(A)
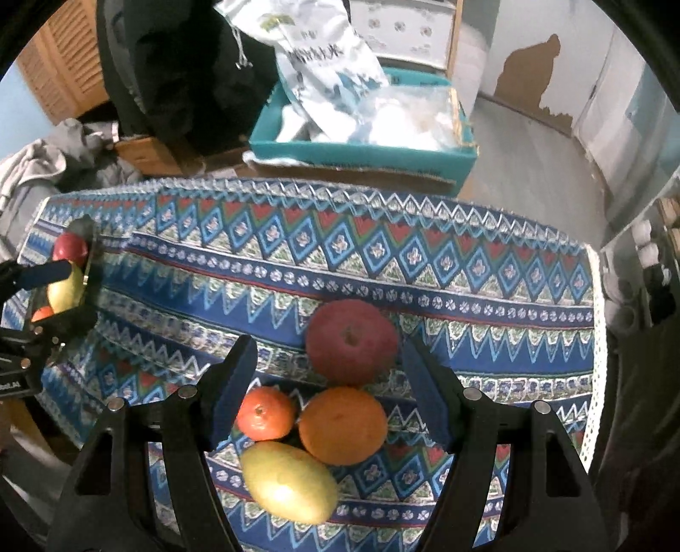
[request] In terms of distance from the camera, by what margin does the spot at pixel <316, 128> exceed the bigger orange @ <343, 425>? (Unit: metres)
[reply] 0.254
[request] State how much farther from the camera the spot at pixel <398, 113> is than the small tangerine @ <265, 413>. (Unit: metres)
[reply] 0.173
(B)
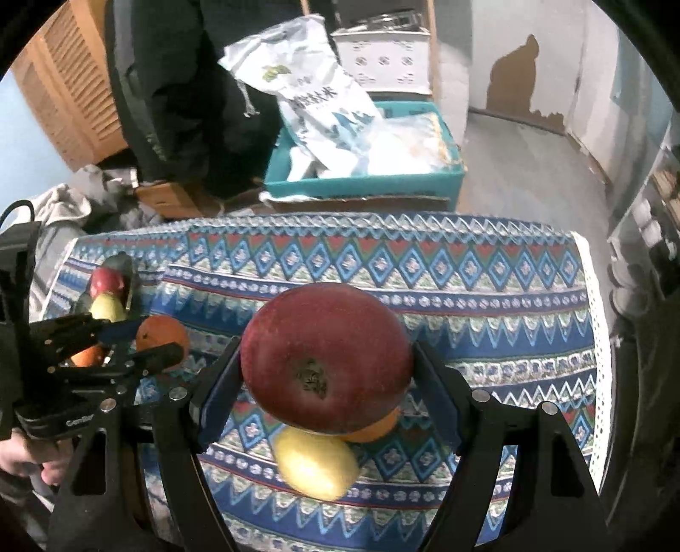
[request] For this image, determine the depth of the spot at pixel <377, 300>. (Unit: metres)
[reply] 0.103
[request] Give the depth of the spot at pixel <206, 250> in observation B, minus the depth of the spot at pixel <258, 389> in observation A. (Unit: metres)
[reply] 0.159
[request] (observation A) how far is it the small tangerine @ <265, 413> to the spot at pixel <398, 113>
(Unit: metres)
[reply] 0.428
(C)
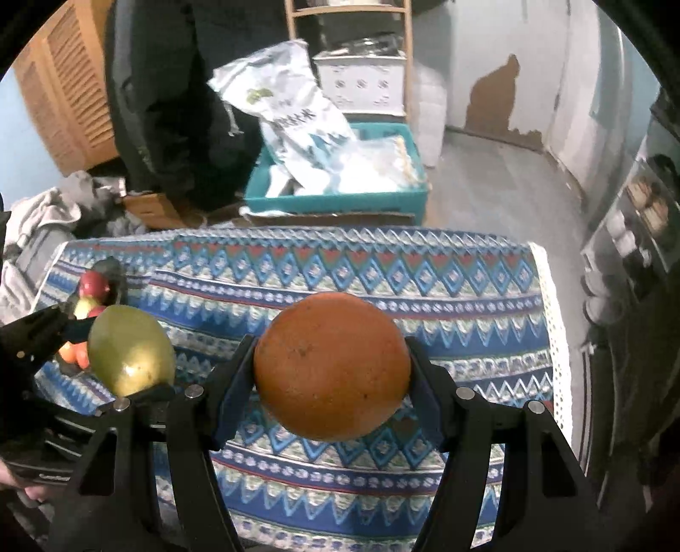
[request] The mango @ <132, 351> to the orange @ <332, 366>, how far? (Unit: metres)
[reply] 0.122
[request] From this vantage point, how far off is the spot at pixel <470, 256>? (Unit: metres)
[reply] 0.319
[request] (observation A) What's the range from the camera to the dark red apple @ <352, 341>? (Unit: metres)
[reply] 0.179
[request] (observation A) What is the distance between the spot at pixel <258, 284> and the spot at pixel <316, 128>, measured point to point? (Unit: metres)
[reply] 0.315
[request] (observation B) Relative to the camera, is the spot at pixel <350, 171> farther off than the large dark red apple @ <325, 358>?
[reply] yes
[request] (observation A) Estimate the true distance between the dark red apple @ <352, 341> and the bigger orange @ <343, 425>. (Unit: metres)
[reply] 0.061
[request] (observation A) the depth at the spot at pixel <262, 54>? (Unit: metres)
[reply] 0.338
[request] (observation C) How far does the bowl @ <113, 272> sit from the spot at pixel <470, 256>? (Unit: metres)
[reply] 0.587
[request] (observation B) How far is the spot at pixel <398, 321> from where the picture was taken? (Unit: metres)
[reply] 0.099
